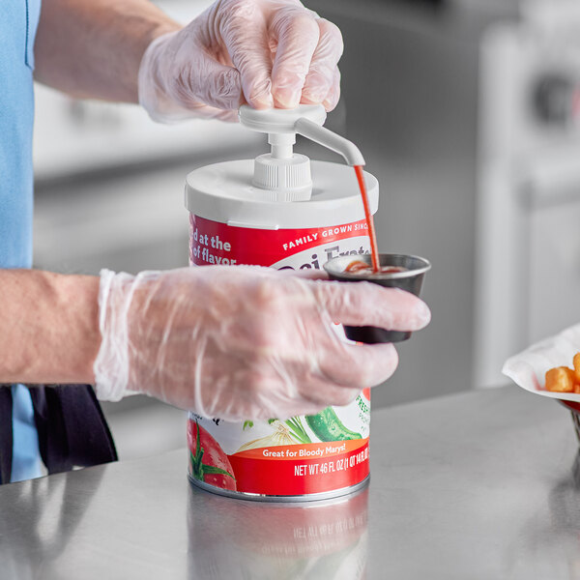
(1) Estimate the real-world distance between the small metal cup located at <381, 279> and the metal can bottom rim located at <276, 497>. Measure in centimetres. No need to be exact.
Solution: Just about 17 centimeters.
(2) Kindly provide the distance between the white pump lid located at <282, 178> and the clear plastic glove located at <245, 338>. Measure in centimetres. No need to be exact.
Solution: They're about 11 centimeters apart.
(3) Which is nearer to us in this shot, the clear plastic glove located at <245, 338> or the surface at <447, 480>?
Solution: The clear plastic glove located at <245, 338>.
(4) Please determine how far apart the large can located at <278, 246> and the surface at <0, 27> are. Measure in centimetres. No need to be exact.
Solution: Around 31 centimeters.
